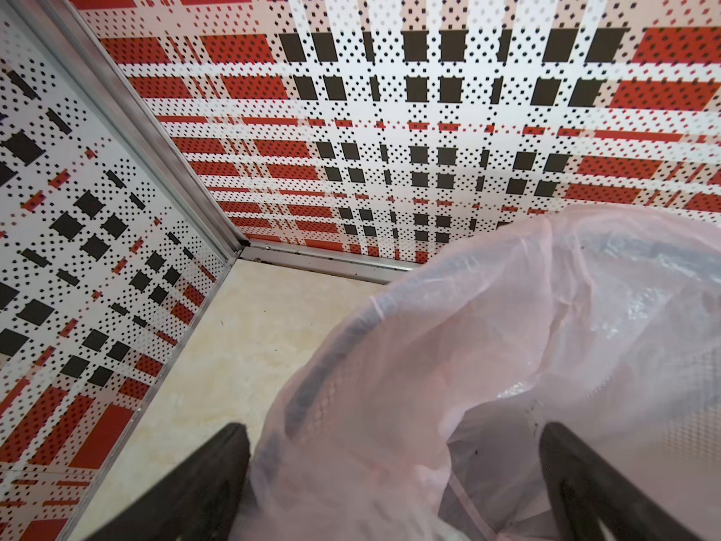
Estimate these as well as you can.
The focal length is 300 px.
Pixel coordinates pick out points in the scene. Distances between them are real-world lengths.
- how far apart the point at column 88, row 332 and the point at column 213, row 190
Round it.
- 0.22 m
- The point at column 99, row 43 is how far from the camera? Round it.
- 0.33 m
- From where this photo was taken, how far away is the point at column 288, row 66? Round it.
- 0.29 m
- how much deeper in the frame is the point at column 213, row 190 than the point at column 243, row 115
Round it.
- 0.12 m
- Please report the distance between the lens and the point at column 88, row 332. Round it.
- 0.40 m
